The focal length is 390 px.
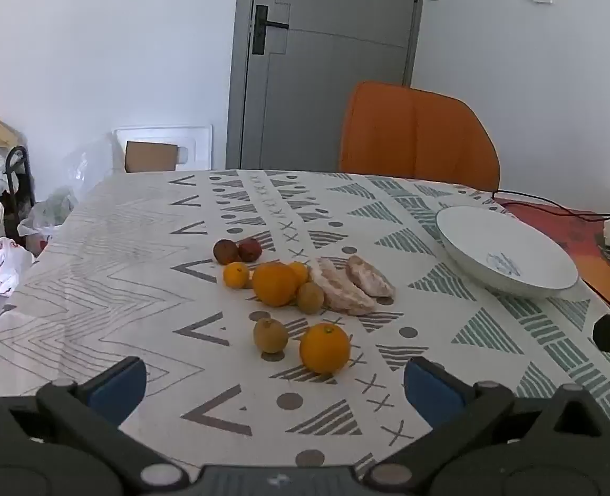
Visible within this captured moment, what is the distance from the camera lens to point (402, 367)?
0.298 m

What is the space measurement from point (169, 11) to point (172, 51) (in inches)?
7.54

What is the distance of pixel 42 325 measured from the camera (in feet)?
0.905

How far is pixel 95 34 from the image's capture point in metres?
1.373

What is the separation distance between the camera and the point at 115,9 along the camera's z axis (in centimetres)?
134.5

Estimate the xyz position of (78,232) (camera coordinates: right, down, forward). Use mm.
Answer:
(-268, -21, 414)

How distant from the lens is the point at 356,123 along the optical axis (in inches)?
34.29

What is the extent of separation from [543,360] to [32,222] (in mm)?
1799

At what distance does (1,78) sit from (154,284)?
1.794m

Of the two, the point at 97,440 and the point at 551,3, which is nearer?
the point at 97,440

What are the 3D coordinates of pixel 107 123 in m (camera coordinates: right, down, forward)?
(-0.893, -0.586, 1.586)

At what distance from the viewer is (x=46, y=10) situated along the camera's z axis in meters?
1.235

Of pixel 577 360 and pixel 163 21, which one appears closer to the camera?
pixel 577 360

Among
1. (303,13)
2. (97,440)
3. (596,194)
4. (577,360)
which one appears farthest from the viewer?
(303,13)

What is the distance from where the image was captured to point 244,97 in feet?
5.568

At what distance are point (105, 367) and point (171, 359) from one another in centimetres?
5.1

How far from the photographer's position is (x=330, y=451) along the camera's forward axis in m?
0.223

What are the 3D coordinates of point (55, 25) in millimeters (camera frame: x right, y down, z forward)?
(-1083, -1018, 1288)

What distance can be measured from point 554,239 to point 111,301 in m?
0.692

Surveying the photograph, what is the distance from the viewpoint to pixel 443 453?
0.210ft

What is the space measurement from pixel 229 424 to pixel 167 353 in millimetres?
80

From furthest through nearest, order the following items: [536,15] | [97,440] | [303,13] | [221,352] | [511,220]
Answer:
1. [303,13]
2. [536,15]
3. [511,220]
4. [221,352]
5. [97,440]

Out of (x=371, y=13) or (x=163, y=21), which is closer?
(x=163, y=21)
